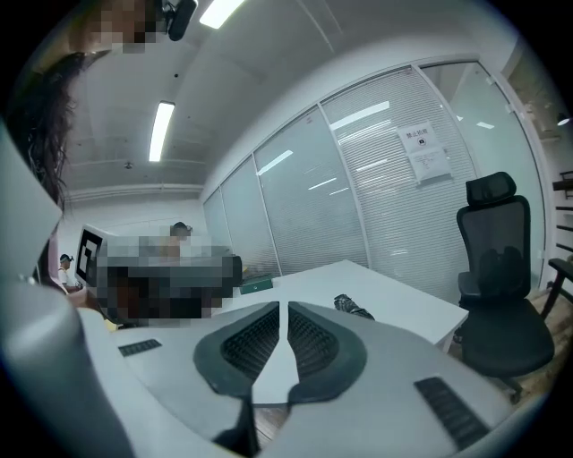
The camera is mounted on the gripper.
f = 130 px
In camera coordinates, the spot at (356, 217) has a depth of 1.1 m.
Looking through the camera, the spot at (311, 183) is about 1.3 m away.
Taking depth into account, the spot at (356, 217) and the spot at (327, 129) are 0.9 m apart.
